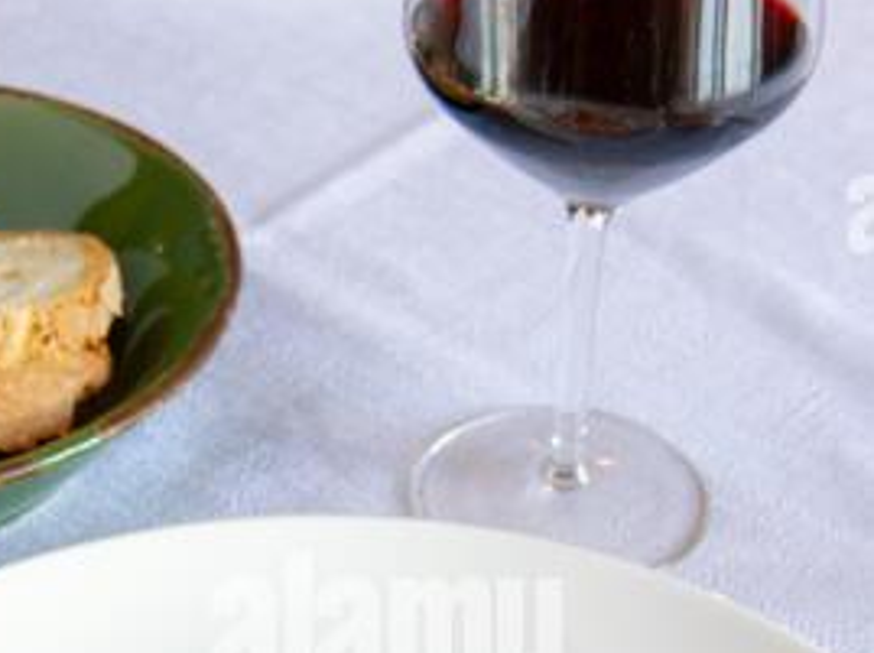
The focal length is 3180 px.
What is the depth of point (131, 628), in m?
0.695
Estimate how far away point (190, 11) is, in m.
0.998
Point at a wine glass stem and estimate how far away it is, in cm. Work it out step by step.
Pixel: (576, 345)
Edges: (563, 488), (589, 206)
Apparent size = √((589 − 563)² + (488 − 206)²) = 283 px
Actual size ≈ 7.1 cm
Depth = focal length × actual size / apparent size = 3180 × 7.1 / 283 = 79.8 cm
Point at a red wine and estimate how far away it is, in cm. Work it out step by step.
Pixel: (609, 63)
Edges: (414, 53), (807, 69)
Apparent size = √((807 − 414)² + (69 − 53)²) = 393 px
Actual size ≈ 8.9 cm
Depth = focal length × actual size / apparent size = 3180 × 8.9 / 393 = 72.0 cm
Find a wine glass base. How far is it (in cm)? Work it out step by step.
Pixel: (583, 514)
Edges: (420, 462), (703, 508)
Apparent size = √((703 − 420)² + (508 − 462)²) = 287 px
Actual size ≈ 7.3 cm
Depth = focal length × actual size / apparent size = 3180 × 7.3 / 287 = 80.9 cm
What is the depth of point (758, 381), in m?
0.844
